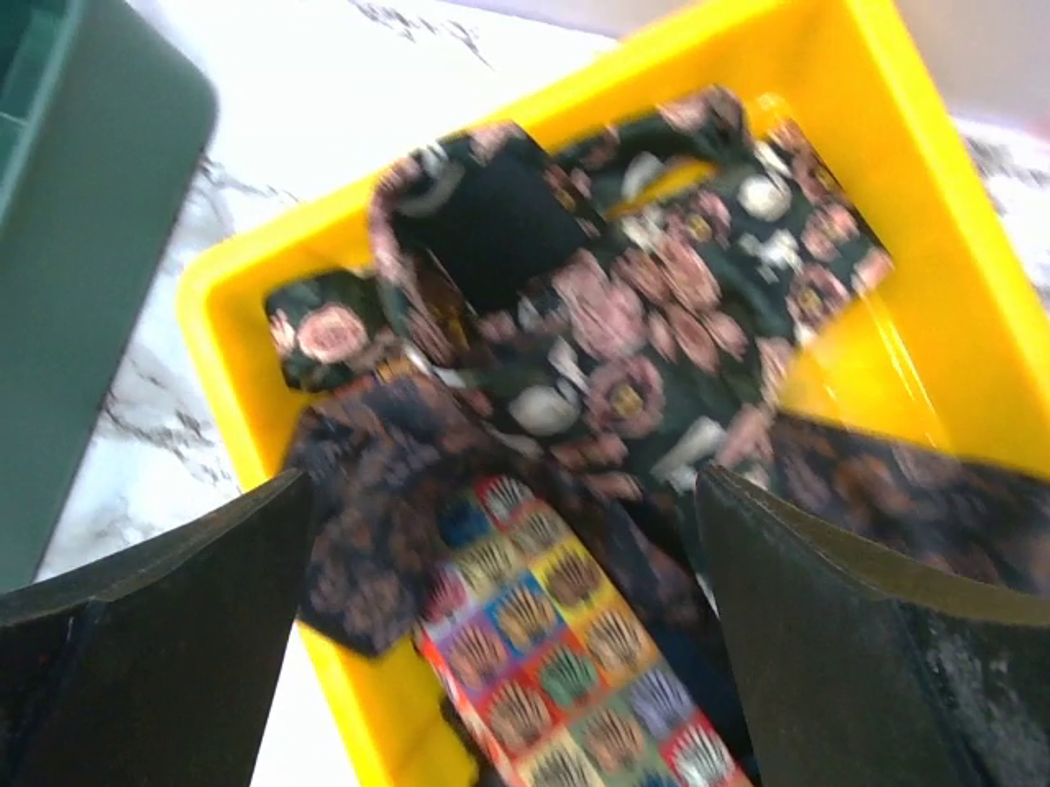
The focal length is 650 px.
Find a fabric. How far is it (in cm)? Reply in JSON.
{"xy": [620, 345], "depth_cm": 19.3}
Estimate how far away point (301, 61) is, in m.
0.286
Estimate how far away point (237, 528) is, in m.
0.111
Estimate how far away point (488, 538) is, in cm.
22.0
